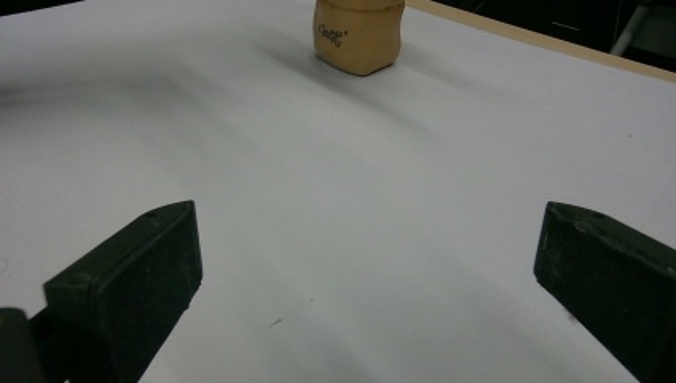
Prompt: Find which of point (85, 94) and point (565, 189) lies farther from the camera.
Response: point (85, 94)

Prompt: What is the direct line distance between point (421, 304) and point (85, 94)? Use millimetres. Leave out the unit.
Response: 320

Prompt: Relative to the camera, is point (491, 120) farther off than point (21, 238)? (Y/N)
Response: Y

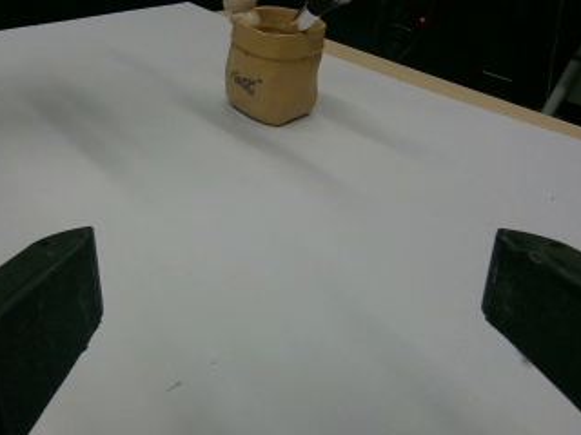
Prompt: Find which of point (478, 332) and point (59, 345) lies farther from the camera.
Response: point (478, 332)

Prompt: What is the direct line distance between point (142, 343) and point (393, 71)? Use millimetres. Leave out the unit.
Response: 465

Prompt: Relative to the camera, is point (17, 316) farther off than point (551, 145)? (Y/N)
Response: N

